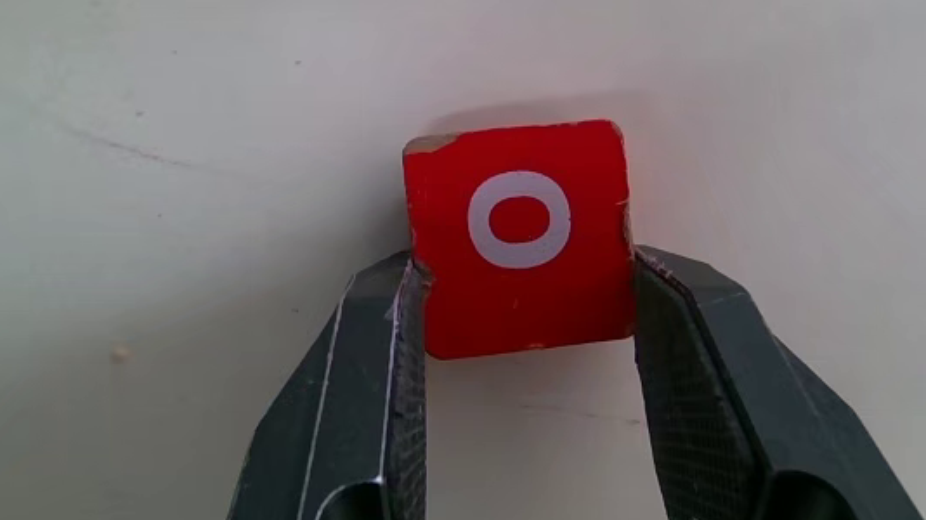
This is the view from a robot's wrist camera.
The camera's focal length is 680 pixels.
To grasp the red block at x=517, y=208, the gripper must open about 3.0 cm.
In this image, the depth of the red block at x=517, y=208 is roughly 9.6 cm.
